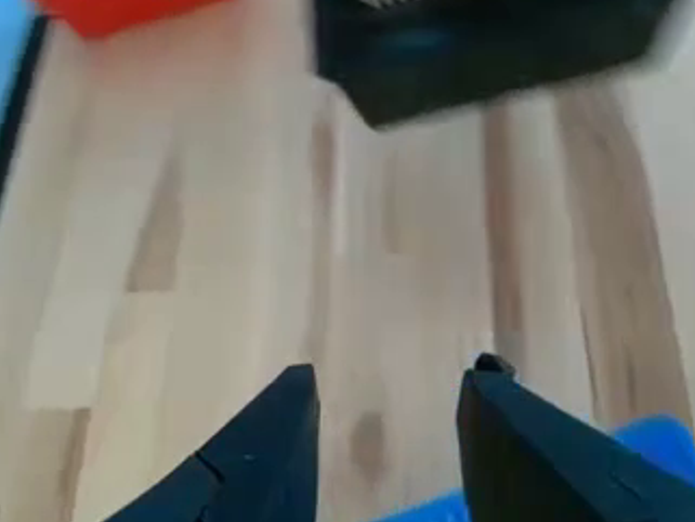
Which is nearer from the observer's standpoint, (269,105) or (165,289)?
(165,289)

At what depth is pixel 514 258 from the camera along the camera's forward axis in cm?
38.5

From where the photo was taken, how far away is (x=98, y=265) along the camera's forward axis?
429 mm

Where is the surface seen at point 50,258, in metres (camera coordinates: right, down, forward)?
(-0.188, -0.001, 0.437)

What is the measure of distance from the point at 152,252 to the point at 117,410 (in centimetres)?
9.9

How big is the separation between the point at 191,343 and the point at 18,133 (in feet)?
0.733

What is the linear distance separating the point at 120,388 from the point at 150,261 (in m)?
0.080

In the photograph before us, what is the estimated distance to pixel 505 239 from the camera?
39.1cm

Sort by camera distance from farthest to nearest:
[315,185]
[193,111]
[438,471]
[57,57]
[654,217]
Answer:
1. [57,57]
2. [193,111]
3. [315,185]
4. [654,217]
5. [438,471]

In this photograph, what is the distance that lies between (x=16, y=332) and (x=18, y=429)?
0.204 feet

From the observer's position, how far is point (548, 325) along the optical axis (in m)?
0.364

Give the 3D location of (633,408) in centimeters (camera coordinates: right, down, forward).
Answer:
(13.7, 7.1, 33.9)

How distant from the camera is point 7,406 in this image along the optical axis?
39.4 centimetres

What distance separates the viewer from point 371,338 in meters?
0.377

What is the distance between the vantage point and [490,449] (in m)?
0.088

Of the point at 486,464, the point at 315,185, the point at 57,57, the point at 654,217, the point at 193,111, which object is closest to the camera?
the point at 486,464

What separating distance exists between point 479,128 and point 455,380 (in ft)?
0.516

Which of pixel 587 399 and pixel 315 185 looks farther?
pixel 315 185

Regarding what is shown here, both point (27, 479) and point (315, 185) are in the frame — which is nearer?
point (27, 479)

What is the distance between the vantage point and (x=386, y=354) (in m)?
0.372

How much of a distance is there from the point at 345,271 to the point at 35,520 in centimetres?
21.2

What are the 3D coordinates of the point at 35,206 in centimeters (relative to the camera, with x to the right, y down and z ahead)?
(-20.7, -3.6, 45.9)

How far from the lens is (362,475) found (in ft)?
1.133
